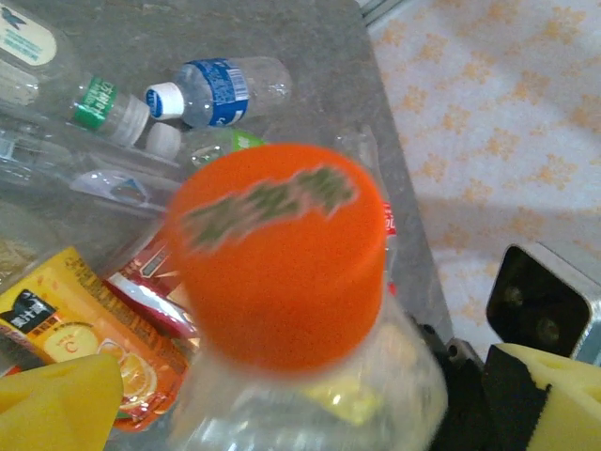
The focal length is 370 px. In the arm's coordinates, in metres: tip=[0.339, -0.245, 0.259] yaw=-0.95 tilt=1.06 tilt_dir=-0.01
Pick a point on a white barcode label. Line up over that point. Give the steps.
White barcode label: at (238, 82)
Spot straight below the gripper: (51, 358)
Offset right in the picture ~ 0.098 m
Offset up in the picture ~ 0.252 m
Picture right, in the arm's axes = (cos(yaw), sin(yaw)) = (cos(-0.95), sin(-0.95)) = (0.582, -0.813)
Picture up, in the arm's axes = (-sin(yaw), cos(yaw)) = (0.813, 0.582)
Move = offset right * picture right + offset up * picture up = 0.098 * (0.582, -0.813) + 0.252 * (0.813, 0.582) = (0.262, 0.067) m
Goal = tip + move = (0.339, -0.245) + (0.262, 0.067) = (0.601, -0.178) m
Distance to move = sqrt(0.262**2 + 0.067**2) = 0.270 m
Lined up before moving (within 0.02 m)? 0.270 >= 0.02, so no
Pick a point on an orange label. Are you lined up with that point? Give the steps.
Orange label: at (61, 310)
Spot straight below the gripper: (51, 358)
Offset right in the picture ~ -0.012 m (measured in the arm's xy plane; from this camera angle, the point appears right of the landing spot)
Offset up in the picture ~ 0.027 m
Picture right, in the arm's axes = (cos(yaw), sin(yaw)) = (cos(-0.95), sin(-0.95)) = (0.582, -0.813)
Picture up, in the arm's axes = (-sin(yaw), cos(yaw)) = (0.813, 0.582)
Move = offset right * picture right + offset up * picture up = -0.012 * (0.582, -0.813) + 0.027 * (0.813, 0.582) = (0.015, 0.025) m
Goal = tip + move = (0.339, -0.245) + (0.015, 0.025) = (0.354, -0.220) m
Distance to move = sqrt(0.015**2 + 0.025**2) = 0.029 m
Lined up (within 0.02 m)? 0.029 >= 0.02, so no
